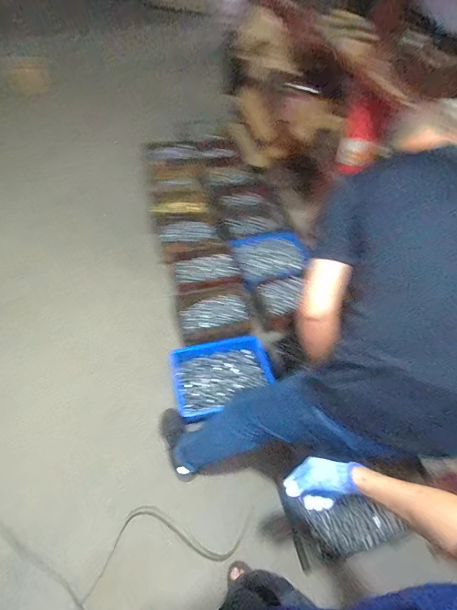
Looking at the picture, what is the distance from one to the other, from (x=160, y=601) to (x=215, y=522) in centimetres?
29.7

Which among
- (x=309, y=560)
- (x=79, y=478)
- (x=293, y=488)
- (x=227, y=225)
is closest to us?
(x=293, y=488)

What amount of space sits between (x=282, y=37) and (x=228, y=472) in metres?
2.51

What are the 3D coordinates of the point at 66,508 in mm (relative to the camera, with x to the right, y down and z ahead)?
(-600, 749, 1210)

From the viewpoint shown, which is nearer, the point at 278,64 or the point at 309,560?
the point at 309,560

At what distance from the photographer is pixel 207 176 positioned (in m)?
2.71

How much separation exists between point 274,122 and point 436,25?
1.01 meters

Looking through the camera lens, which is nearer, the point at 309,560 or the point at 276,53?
the point at 309,560

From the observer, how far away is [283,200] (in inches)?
98.39

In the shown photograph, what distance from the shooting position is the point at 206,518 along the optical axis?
1.28 meters

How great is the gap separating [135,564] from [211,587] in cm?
27.7

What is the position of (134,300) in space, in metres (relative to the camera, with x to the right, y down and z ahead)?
(-0.485, -0.021, 1.724)

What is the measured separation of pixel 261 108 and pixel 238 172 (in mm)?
517

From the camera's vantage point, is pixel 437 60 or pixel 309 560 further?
pixel 437 60

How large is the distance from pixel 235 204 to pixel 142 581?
204.3cm

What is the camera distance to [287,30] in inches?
83.83

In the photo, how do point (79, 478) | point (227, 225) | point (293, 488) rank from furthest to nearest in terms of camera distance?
point (227, 225)
point (79, 478)
point (293, 488)

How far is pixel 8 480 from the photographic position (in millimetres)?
1243

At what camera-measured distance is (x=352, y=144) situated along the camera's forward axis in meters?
1.61

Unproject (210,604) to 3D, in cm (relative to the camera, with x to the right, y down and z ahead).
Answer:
(-6.4, 102.4, 113.4)

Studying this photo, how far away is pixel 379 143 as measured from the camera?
145.2cm

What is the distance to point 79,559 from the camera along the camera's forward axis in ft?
3.70

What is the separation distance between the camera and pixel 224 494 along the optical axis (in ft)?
4.35
